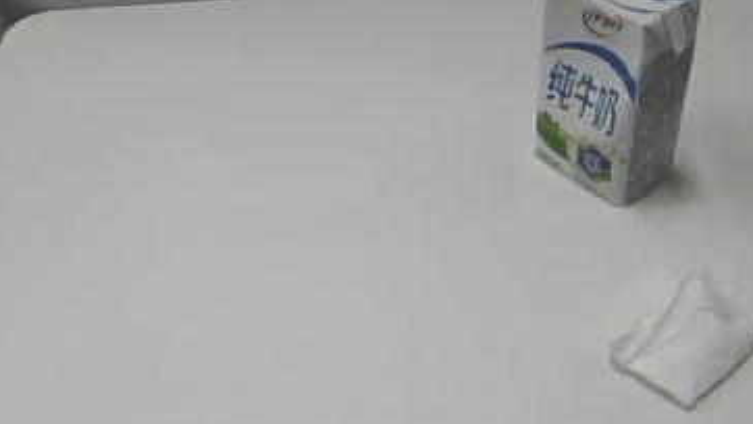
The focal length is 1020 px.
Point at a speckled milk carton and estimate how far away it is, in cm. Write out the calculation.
Position in the image: (620, 23)
Opposite edges: (541, 66), (685, 87)
Apparent span = √((685 − 541)² + (87 − 66)²) = 146 px
Physical span ≈ 6.7 cm
Depth = focal length × physical span / apparent span = 1020 × 6.7 / 146 = 46.8 cm
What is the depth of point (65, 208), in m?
0.533
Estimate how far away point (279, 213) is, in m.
0.524
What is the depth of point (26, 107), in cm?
59.7
